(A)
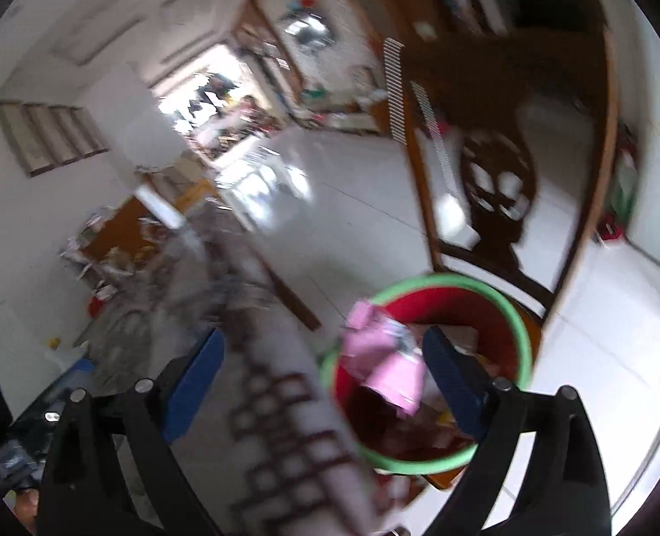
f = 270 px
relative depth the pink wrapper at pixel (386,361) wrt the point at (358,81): -2.13 meters
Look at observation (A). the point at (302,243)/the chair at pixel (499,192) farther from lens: the point at (302,243)
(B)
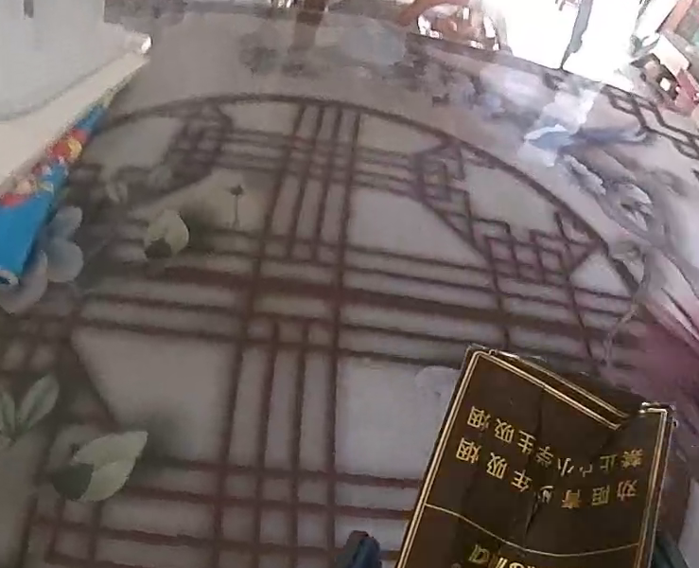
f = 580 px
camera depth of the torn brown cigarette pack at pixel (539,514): 0.10 meters
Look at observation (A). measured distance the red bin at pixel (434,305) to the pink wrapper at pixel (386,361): 0.14 meters
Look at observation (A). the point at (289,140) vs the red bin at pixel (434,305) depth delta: 3.27 meters
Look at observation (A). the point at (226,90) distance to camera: 3.89 meters
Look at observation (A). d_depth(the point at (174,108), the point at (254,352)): 3.26 meters
